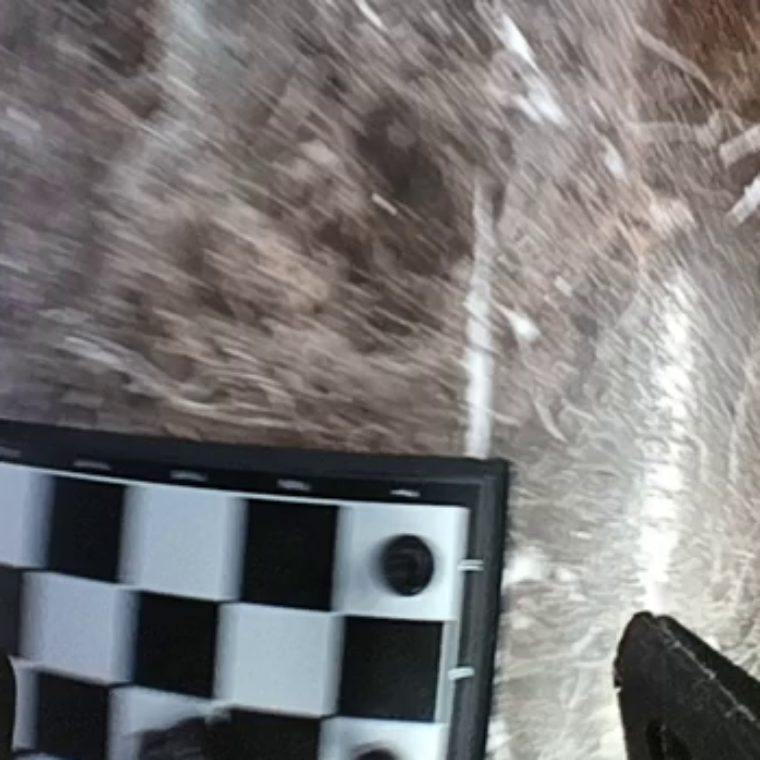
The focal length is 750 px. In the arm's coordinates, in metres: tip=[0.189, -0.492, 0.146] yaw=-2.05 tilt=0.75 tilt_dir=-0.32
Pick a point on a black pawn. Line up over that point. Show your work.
Black pawn: pixel (408, 560)
Spot straight below the gripper: (375, 595)
Error right in the picture ~ 0.010 m
Error up in the picture ~ 0.010 m
Picture right, in the arm's axes = (cos(yaw), sin(yaw)) = (cos(-2.05), sin(-2.05)) = (-0.461, -0.887)
Picture up, in the arm's axes = (-sin(yaw), cos(yaw)) = (0.887, -0.461)
Move = error right * picture right + error up * picture up = 0.010 * (-0.461, -0.887) + 0.010 * (0.887, -0.461) = (0.004, -0.013) m
New position = tip + move = (0.189, -0.492) + (0.004, -0.013) = (0.193, -0.505) m
Length of the move = sqrt(0.004**2 + (-0.013)**2) = 0.014 m
Lined up before the move (within 0.02 m)? 0.014 < 0.02, so yes
